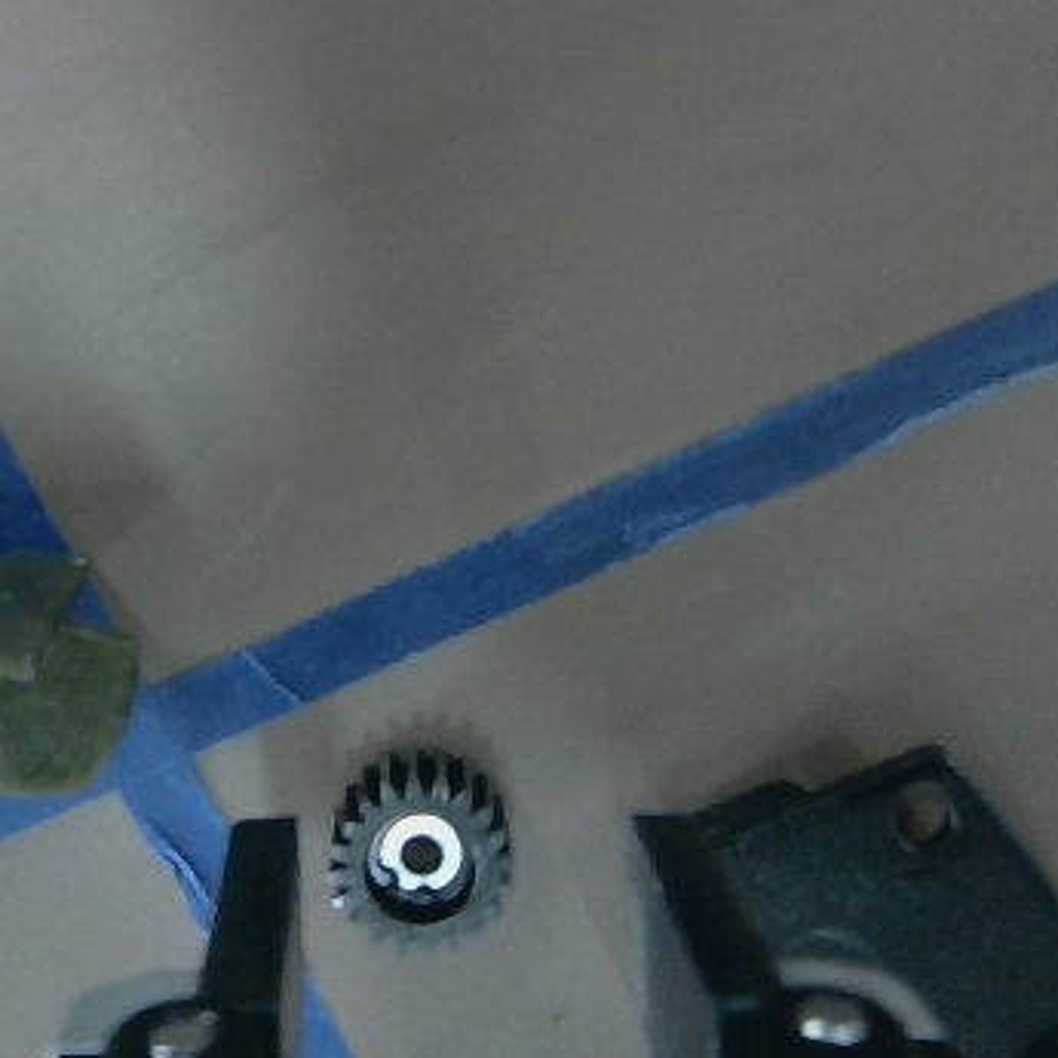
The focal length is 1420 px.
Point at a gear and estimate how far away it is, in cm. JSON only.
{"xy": [421, 854], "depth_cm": 17.2}
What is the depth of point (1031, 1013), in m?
0.172
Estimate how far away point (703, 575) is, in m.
0.170
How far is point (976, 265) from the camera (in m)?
0.162
